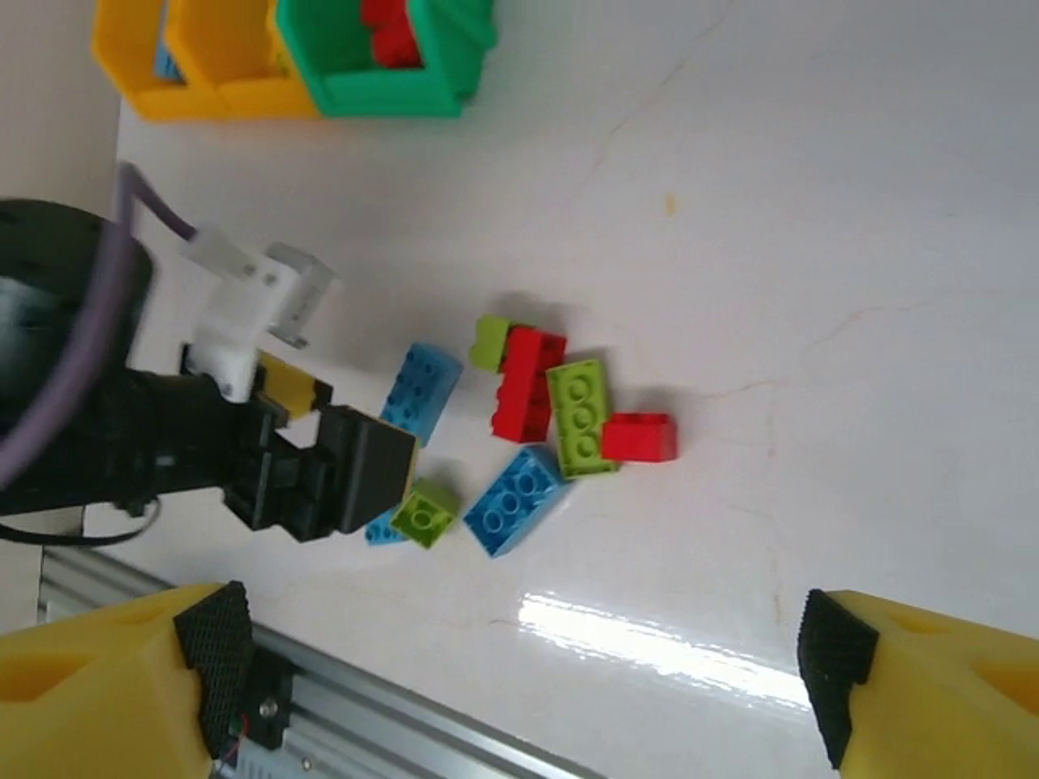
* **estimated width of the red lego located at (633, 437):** 2.4 cm
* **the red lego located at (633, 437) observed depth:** 32.1 cm
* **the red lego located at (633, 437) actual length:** 3.8 cm
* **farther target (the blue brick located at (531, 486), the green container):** the green container
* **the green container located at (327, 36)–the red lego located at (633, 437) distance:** 33.9 cm
